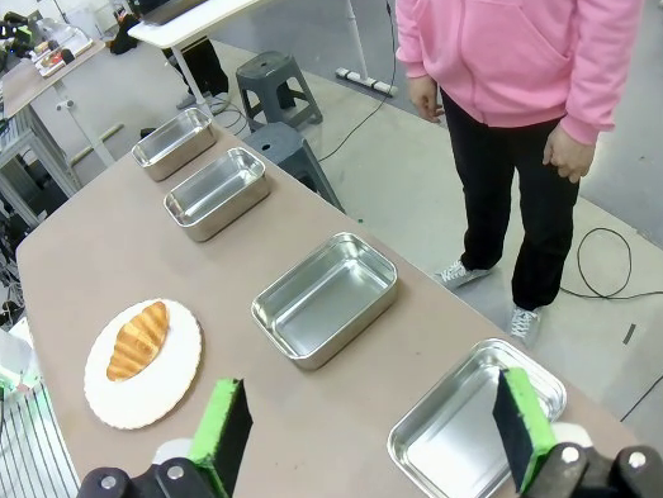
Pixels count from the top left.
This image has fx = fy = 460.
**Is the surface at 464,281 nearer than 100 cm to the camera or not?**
No.

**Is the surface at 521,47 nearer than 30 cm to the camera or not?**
No.

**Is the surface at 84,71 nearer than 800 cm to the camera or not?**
Yes.

